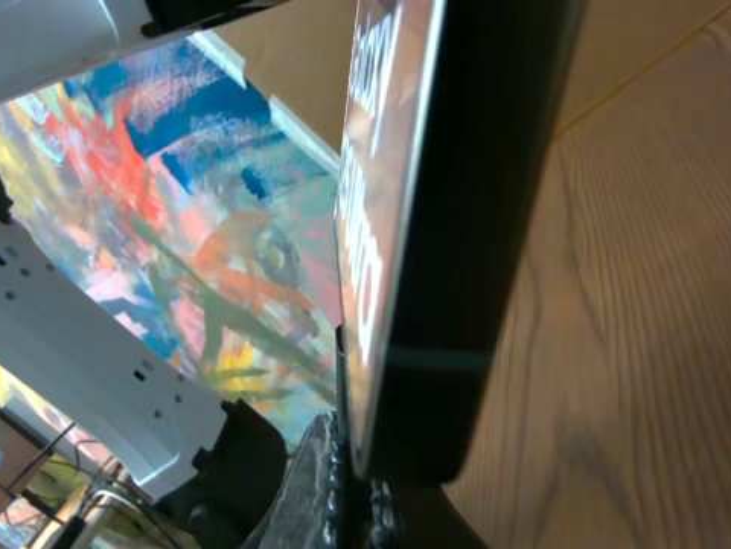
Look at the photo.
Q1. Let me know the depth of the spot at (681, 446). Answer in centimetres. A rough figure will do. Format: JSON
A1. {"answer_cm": 27}

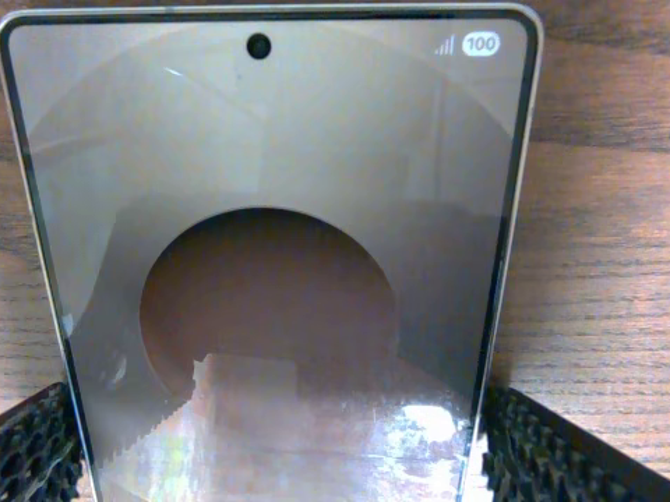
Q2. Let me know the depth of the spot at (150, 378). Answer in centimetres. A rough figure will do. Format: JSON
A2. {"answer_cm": 8}

